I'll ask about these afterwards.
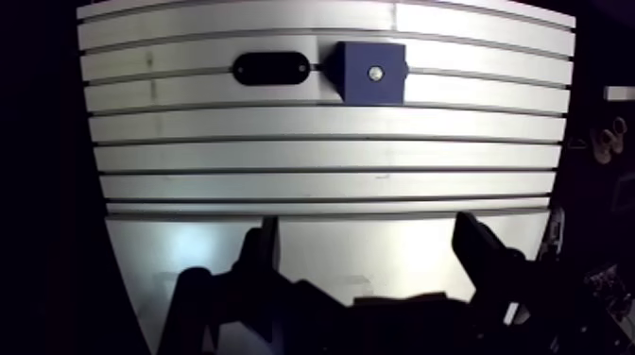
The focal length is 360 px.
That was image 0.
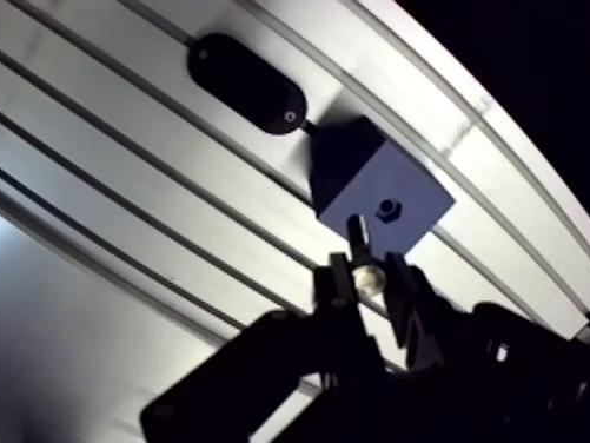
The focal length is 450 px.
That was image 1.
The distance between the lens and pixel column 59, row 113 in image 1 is 0.34 metres.
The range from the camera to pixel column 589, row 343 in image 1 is 1.88 metres.
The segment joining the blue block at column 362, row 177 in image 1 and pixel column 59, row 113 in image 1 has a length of 0.26 metres.
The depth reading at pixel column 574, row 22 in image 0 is 0.43 metres.
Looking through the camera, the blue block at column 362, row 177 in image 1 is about 0.31 metres away.
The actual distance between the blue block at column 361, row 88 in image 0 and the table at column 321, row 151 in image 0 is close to 0.13 metres.
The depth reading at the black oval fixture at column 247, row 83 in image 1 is 0.33 metres.
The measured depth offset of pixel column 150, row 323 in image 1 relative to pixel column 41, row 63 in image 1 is 0.11 metres.
